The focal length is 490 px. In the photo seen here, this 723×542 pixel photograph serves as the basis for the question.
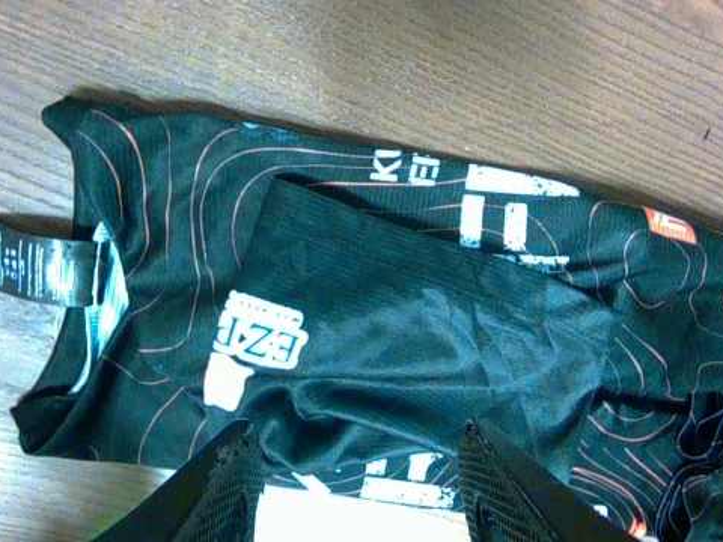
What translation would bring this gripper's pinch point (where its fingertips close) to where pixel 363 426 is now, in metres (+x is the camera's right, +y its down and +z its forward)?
(0.002, 0.042, 0.142)

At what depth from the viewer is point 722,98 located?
0.737 feet

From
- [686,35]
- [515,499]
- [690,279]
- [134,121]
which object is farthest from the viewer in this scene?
[690,279]

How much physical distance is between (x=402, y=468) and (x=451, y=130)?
0.575ft

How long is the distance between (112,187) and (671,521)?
0.345 metres

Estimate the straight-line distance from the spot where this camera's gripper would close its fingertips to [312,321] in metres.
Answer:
0.110

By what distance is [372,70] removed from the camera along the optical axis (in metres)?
0.204

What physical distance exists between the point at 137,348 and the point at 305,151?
0.388 ft

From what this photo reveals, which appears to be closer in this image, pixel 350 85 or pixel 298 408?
pixel 350 85

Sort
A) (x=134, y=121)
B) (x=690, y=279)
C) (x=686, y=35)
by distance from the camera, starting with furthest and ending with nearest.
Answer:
(x=690, y=279) → (x=686, y=35) → (x=134, y=121)

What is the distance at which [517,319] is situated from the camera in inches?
8.63

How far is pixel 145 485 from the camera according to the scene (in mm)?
251

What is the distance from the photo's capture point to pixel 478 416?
0.235m

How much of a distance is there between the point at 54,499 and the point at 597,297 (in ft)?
0.946

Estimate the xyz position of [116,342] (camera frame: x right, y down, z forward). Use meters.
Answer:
(-0.111, 0.033, 0.221)

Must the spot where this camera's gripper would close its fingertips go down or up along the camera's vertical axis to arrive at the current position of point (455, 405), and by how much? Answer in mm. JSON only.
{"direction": "down", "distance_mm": 30}

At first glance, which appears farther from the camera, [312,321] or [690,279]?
[690,279]

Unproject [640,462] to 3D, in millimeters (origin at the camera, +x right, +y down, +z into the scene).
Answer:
(159, 109, 275)

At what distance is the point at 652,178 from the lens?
23.2cm

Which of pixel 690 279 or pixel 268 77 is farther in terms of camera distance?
pixel 690 279

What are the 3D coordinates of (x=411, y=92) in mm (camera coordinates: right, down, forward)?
(21, -76, 208)

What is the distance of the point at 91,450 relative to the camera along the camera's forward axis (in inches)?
9.20

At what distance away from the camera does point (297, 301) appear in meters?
0.202

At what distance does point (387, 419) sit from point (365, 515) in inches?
3.24

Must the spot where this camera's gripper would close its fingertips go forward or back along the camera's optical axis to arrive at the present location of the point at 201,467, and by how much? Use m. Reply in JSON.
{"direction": "back", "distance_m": 0.024}

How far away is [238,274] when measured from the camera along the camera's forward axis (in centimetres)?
20.3

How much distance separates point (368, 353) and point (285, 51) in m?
0.130
